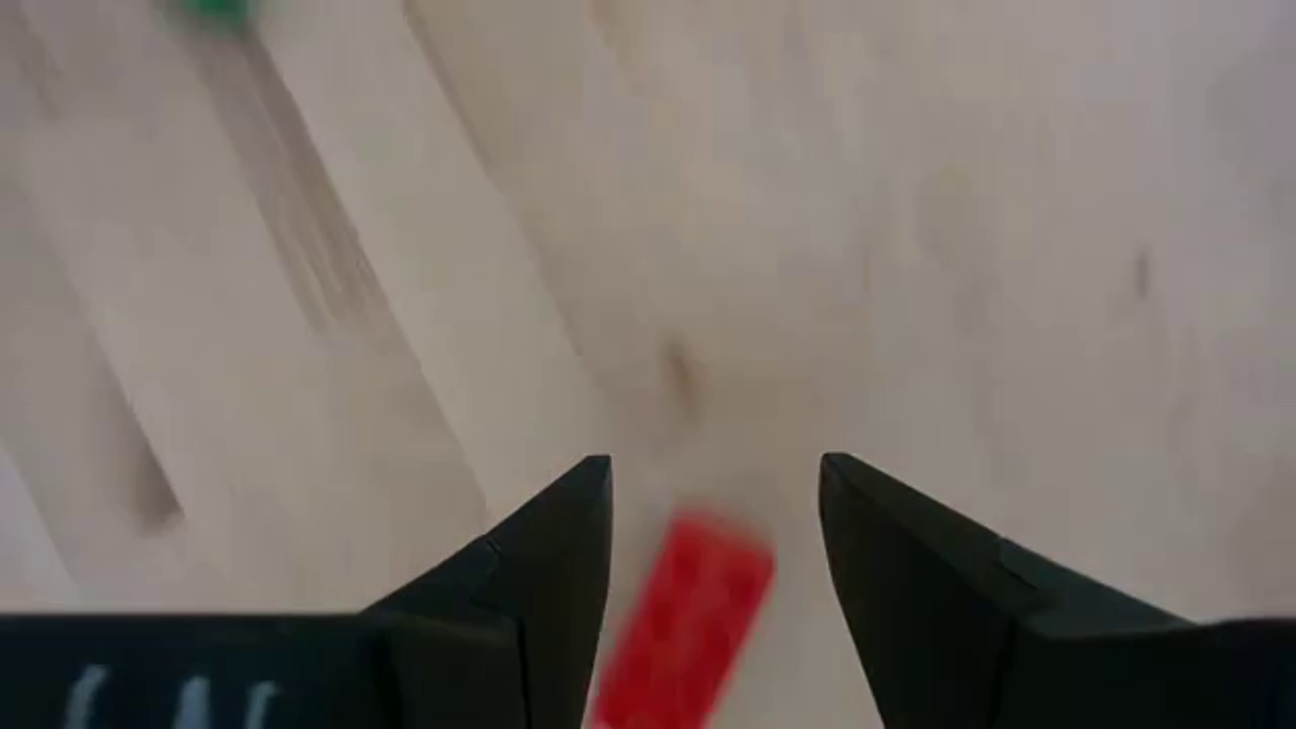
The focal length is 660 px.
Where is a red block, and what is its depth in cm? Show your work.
Location: (685, 618)
Edge pixels: (634, 610), (738, 657)
Size in pixels = sqrt((738 - 634)**2 + (657 - 610)**2) = 114 px
Physical size ~ 3.2 cm
Depth = focal length * physical size / size in pixels = 660 * 3.2 / 114 = 18.5 cm
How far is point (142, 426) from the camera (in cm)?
20.5
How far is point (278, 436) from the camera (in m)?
0.20
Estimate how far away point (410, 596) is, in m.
0.06
